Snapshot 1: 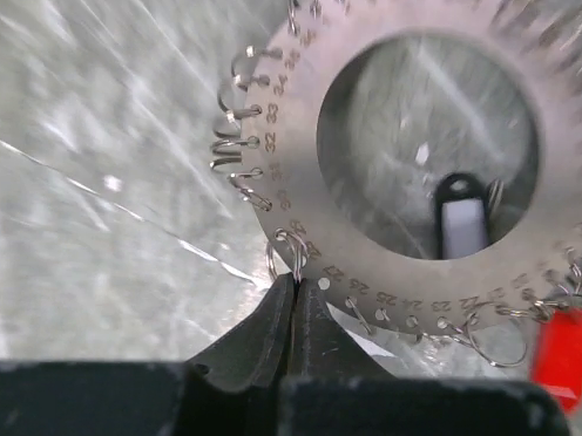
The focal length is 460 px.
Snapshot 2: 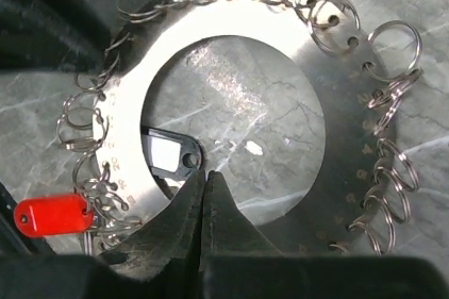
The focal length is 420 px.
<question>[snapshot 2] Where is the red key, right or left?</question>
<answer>Left</answer>
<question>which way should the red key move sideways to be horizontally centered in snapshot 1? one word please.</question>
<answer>Left</answer>
